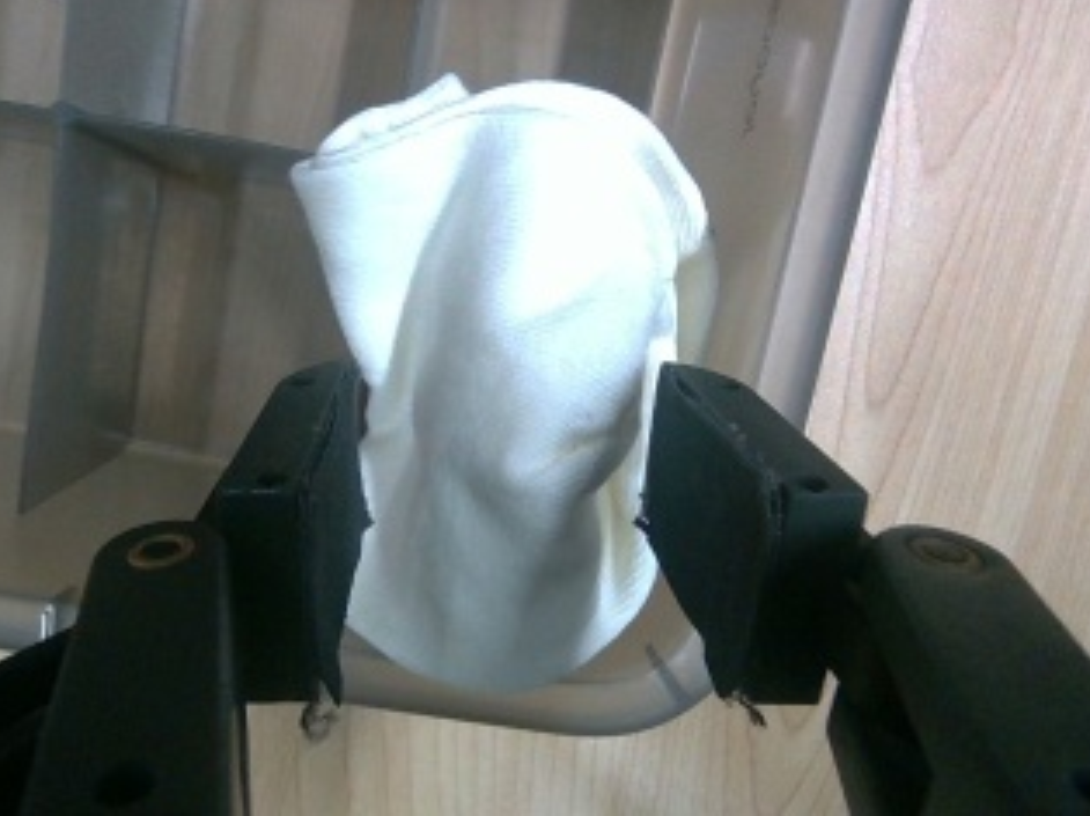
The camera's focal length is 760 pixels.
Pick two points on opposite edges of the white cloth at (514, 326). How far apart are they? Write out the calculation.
True span ≈ 8.4 cm
Edge pixels: (486, 94), (558, 676)
Apparent span = √((558 − 486)² + (676 − 94)²) = 586 px
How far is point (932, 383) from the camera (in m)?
0.189
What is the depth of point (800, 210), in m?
0.107
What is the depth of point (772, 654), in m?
0.076
